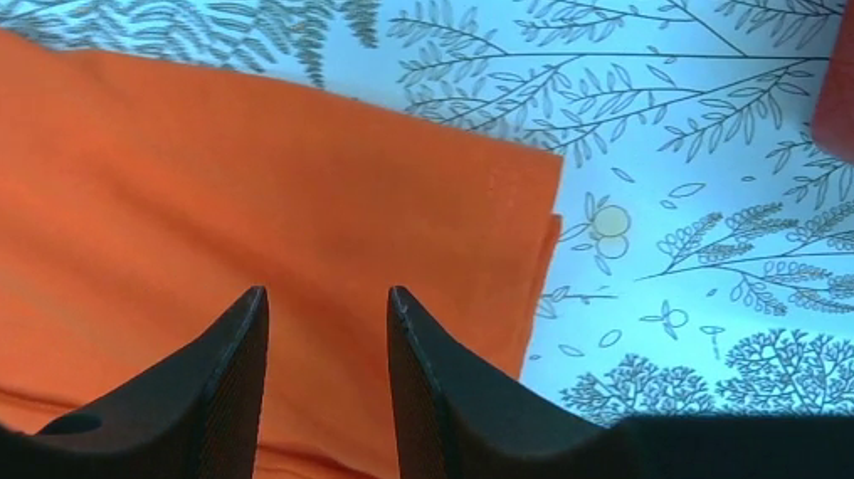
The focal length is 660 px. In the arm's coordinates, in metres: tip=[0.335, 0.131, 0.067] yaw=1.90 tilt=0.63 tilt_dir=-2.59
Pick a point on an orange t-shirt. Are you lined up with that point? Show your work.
Orange t-shirt: pixel (26, 221)
Spot straight below the gripper: (356, 233)
Gap right in the image ≈ -0.108 m
Gap up in the image ≈ 0.001 m
Image right, in the arm's axes = (cos(yaw), sin(yaw)) = (cos(1.90), sin(1.90)) = (-0.323, 0.946)
Image up, in the arm's axes = (-sin(yaw), cos(yaw)) = (-0.946, -0.323)
Move = gap right * image right + gap up * image up = -0.108 * (-0.323, 0.946) + 0.001 * (-0.946, -0.323) = (0.034, -0.102) m
New position = tip + move = (0.335, 0.131) + (0.034, -0.102) = (0.369, 0.029) m
Length of the move = sqrt(0.034^2 + (-0.102)^2) = 0.108 m
Lined up (within 0.02 m)? 0.108 >= 0.02, so no
